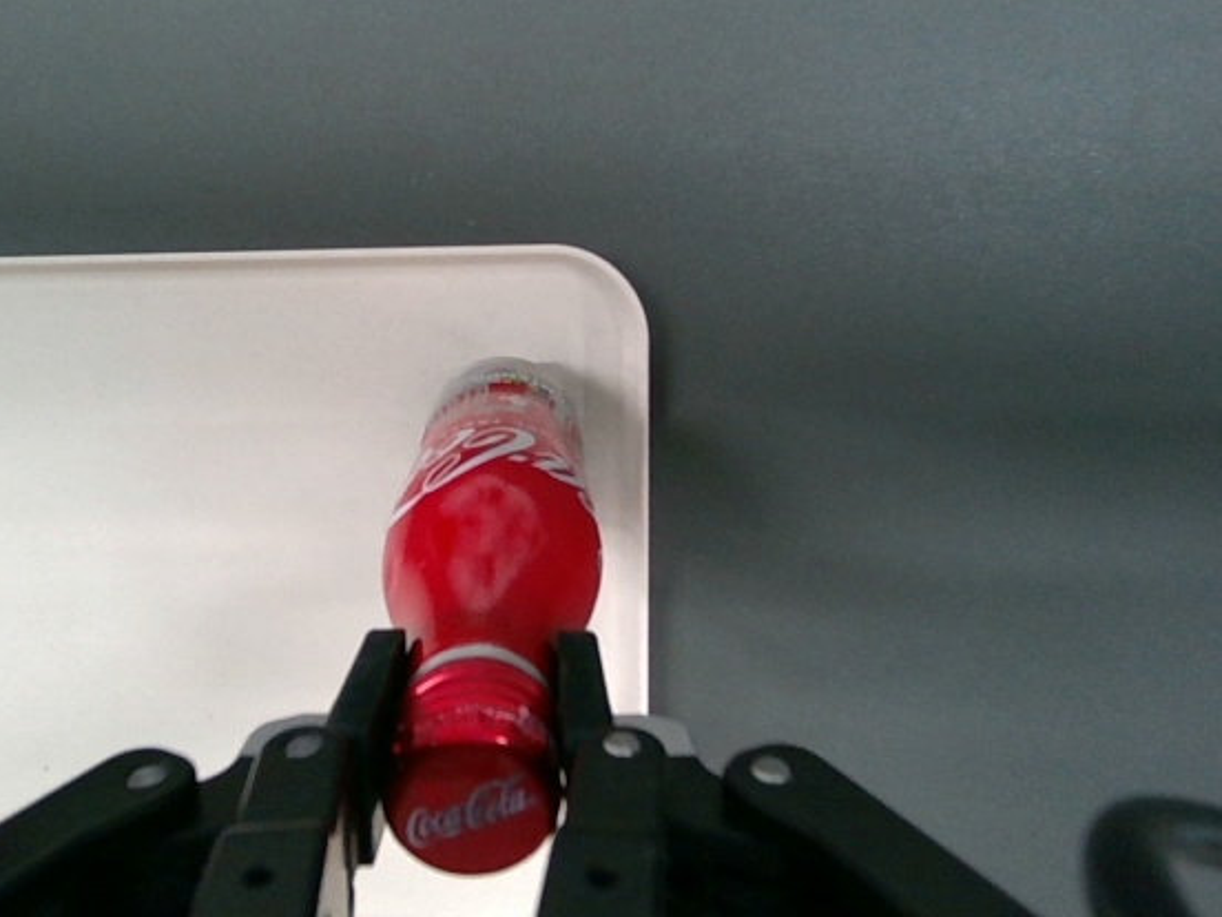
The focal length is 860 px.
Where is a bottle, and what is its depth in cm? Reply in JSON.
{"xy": [492, 541], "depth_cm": 16.0}
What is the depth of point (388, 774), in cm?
12.2
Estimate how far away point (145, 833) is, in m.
0.10
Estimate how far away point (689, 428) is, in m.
0.31
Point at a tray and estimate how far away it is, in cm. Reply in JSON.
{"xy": [102, 479], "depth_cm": 33.3}
